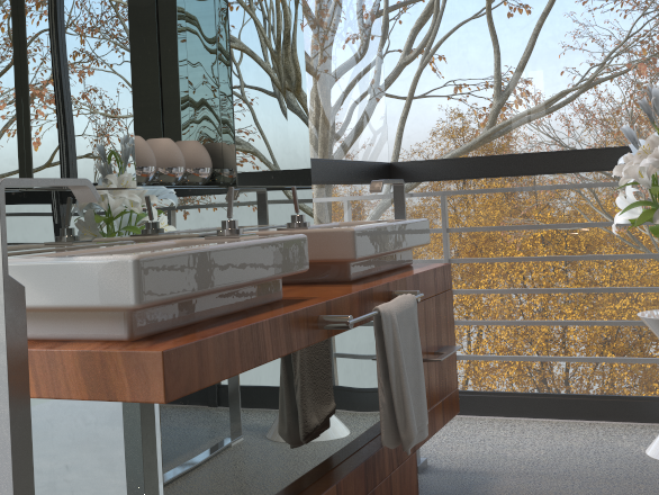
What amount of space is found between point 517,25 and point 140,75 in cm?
404

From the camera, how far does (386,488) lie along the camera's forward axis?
8.42ft

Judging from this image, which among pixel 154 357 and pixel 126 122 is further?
pixel 126 122

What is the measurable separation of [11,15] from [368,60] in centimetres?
432

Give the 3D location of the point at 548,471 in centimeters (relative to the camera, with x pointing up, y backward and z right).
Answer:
(-73, -341, 71)

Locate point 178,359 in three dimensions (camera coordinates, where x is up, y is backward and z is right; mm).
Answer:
(-179, -1600, -243)

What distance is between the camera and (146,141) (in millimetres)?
2624

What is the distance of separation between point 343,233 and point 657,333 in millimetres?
1457

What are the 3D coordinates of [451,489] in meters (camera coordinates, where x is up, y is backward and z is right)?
(-0.76, -3.24, 0.38)

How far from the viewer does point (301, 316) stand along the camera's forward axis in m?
2.09

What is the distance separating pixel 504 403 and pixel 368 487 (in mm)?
1913

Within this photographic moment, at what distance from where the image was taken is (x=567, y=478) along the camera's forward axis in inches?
131

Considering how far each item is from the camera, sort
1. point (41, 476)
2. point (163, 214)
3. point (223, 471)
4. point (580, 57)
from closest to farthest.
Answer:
point (41, 476), point (223, 471), point (163, 214), point (580, 57)

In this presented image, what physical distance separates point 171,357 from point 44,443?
13.0 inches

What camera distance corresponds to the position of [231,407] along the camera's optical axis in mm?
1878

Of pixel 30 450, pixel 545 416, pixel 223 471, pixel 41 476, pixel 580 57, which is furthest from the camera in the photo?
pixel 580 57

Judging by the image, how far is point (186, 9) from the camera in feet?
9.40

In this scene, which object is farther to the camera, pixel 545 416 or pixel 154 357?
pixel 545 416

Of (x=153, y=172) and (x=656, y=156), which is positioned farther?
(x=656, y=156)

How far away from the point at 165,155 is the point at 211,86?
0.36m

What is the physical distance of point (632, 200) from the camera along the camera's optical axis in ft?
11.8

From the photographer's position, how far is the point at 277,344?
197 centimetres

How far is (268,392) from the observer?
2.04m
